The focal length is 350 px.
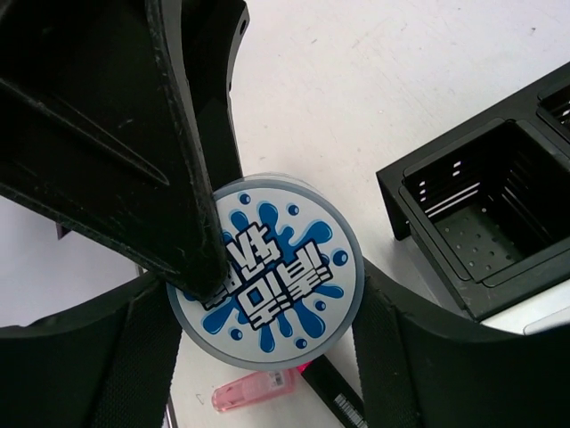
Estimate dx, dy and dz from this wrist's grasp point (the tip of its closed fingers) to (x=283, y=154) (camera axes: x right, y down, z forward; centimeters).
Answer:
(0.4, -9.6, 28.1)

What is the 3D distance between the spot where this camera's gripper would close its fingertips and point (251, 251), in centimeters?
4.2

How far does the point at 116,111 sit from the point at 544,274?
0.665 ft

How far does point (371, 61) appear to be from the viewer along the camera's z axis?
0.437 meters

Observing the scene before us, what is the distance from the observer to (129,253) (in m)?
0.099

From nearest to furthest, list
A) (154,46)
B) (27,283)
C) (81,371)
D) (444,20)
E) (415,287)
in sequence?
(81,371) < (154,46) < (415,287) < (444,20) < (27,283)

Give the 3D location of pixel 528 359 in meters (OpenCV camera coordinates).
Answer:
(0.030, 0.017, 0.042)

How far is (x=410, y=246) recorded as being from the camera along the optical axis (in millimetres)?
332

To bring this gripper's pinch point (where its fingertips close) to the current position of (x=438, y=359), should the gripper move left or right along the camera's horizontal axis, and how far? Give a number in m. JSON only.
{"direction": "right", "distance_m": 0.032}

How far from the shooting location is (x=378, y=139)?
1.280ft

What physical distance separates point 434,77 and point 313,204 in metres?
0.367

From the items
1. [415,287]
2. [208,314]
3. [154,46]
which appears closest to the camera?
[154,46]

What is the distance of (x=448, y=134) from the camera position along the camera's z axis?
222mm

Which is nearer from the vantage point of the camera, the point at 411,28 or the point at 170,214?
the point at 170,214

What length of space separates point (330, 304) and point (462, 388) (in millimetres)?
56

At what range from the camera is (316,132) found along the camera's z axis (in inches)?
16.76

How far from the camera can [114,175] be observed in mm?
94

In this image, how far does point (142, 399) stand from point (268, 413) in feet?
0.860

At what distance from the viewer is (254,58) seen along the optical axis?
52.2 cm

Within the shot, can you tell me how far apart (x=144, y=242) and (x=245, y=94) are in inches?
17.36

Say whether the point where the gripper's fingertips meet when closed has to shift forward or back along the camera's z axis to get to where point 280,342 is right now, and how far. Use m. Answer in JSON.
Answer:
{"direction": "back", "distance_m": 0.037}

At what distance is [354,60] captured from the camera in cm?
44.9

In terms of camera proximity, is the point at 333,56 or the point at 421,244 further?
the point at 333,56

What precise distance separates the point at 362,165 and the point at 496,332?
0.327 meters

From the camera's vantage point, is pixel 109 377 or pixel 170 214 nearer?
pixel 109 377

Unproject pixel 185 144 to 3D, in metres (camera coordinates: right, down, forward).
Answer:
(-0.027, -0.020, 0.094)

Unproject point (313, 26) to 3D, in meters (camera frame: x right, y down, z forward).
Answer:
(0.040, -0.279, 0.502)
